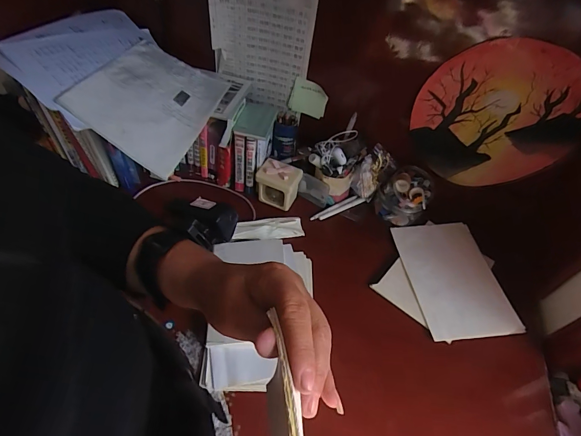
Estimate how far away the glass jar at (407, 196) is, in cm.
82.3
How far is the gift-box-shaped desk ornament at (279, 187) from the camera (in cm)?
83.2
